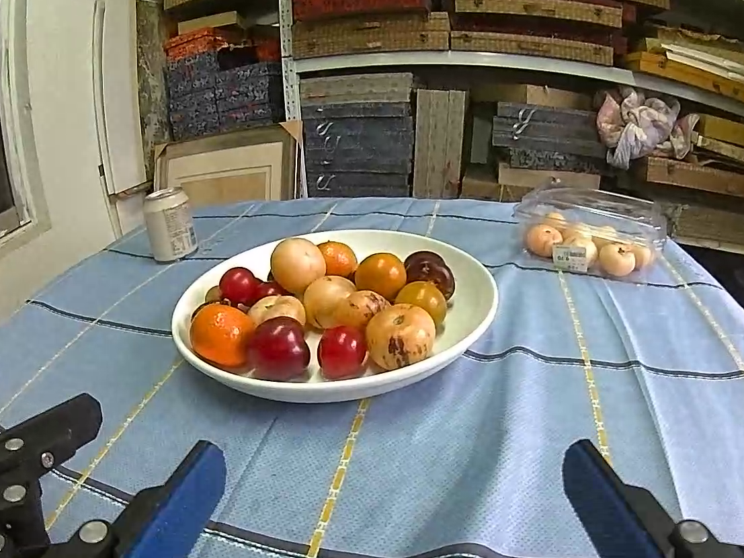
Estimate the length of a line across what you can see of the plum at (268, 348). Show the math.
True span ≈ 3.9 cm
Edges: (246, 350), (308, 347)
Apparent span = √((308 − 246)² + (350 − 347)²) = 62 px
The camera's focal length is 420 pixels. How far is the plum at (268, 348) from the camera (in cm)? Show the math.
Distance = focal length × true span ÷ apparent span = 420 × 3.9 ÷ 62 = 26.4 cm
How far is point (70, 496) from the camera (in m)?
0.18
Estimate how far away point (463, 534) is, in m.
0.17
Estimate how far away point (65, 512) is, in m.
0.17
